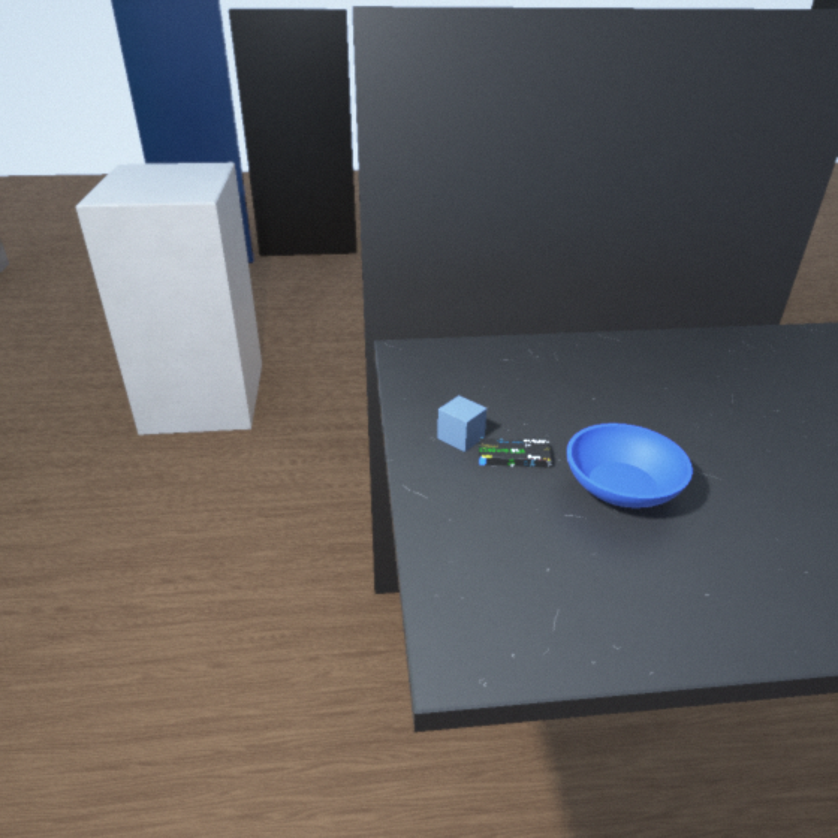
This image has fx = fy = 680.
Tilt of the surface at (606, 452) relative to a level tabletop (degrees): 43
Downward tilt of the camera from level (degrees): 34
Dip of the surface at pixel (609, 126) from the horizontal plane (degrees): 90
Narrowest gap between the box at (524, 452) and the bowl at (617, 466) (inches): 1.0
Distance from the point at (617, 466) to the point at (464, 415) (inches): 7.4
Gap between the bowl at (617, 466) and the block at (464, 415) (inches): 4.3
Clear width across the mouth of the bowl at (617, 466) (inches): 4.9
